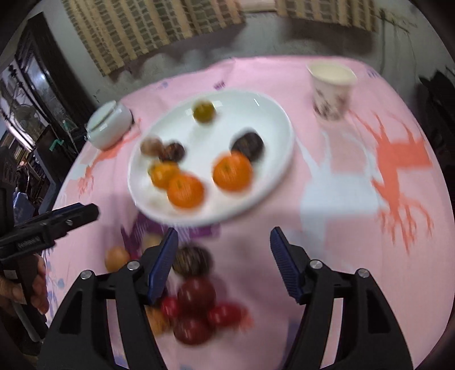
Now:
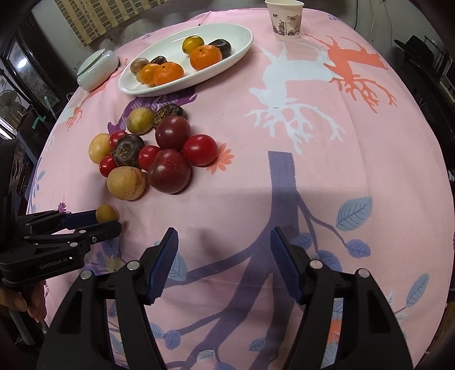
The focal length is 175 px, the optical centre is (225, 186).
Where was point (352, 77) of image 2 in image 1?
[398, 202]
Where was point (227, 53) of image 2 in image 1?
[258, 158]
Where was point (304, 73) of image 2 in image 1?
[348, 202]
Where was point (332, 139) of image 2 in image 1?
hidden
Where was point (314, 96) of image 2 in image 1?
[353, 246]
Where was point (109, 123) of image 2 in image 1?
[122, 226]
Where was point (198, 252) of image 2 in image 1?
out of view
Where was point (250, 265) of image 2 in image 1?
out of view
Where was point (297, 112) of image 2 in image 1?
hidden
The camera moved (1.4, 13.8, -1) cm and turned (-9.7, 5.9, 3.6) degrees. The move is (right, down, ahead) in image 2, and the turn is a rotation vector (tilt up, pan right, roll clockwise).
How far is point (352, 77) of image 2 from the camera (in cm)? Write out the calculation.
In image 1: (398, 202)
Lens distortion: too large to triangulate
Estimated depth ≈ 16.4 cm
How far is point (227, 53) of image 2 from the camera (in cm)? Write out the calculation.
In image 1: (258, 158)
Lens distortion: too large to triangulate
Estimated depth ≈ 22.1 cm
